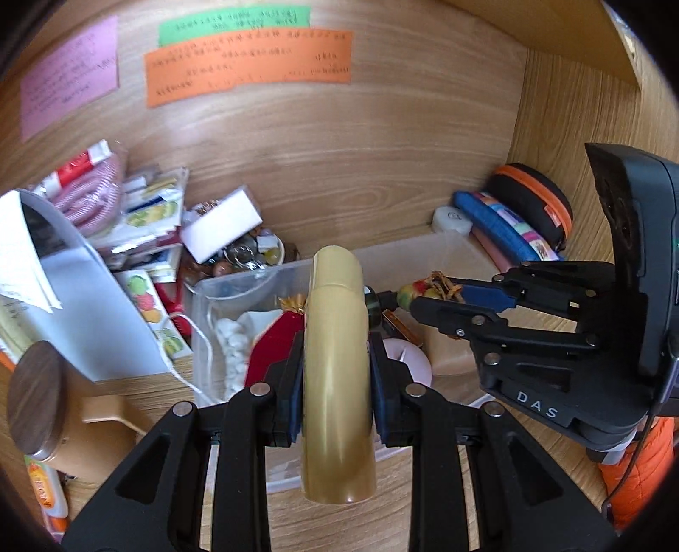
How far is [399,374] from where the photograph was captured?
0.291ft

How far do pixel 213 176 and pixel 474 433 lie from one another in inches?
11.48

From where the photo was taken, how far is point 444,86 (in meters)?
0.255

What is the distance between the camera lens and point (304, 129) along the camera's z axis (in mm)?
246

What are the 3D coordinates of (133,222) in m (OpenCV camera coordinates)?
(-0.153, -0.039, 0.146)

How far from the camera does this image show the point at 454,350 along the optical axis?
181 millimetres

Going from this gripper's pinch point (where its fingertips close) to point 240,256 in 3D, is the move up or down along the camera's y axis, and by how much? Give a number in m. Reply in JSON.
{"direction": "up", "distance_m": 0.053}

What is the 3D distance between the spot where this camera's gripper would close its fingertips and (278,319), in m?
0.064

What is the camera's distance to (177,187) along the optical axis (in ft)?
0.578

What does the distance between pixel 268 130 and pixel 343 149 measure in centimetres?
8.9

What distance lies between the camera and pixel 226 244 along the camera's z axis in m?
0.217

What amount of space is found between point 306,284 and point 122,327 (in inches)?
6.72

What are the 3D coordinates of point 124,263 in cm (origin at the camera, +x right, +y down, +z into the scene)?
(-16.2, -0.9, 14.8)

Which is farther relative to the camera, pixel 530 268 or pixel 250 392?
pixel 530 268

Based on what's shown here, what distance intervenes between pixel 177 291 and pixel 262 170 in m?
0.153

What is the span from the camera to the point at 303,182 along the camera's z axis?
0.287 metres

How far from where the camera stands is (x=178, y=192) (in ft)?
0.576

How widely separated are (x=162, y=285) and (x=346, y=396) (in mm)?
179

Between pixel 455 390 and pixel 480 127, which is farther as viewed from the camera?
pixel 480 127

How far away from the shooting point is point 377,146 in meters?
0.290

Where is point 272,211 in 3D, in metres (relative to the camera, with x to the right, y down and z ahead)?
(-0.079, -0.075, 0.294)

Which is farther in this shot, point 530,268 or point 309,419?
point 530,268

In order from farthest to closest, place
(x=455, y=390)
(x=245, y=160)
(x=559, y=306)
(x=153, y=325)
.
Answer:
1. (x=245, y=160)
2. (x=455, y=390)
3. (x=153, y=325)
4. (x=559, y=306)

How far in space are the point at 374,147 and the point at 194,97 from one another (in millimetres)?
213

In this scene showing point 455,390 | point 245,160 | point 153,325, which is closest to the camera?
point 153,325

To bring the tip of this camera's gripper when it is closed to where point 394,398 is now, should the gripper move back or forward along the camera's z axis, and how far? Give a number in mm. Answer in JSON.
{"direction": "back", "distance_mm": 54}

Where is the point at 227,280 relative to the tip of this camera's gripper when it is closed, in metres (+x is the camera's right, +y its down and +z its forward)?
(-0.090, -0.031, 0.065)
